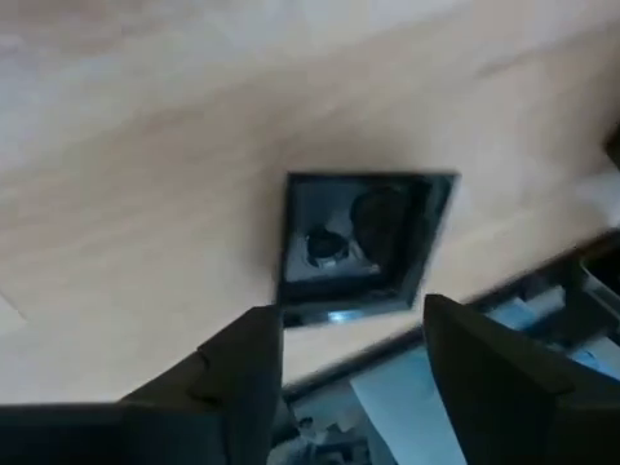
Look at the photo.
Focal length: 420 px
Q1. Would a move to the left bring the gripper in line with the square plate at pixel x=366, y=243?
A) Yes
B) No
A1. B

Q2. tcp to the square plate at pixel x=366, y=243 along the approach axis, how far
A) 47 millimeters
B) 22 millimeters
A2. A

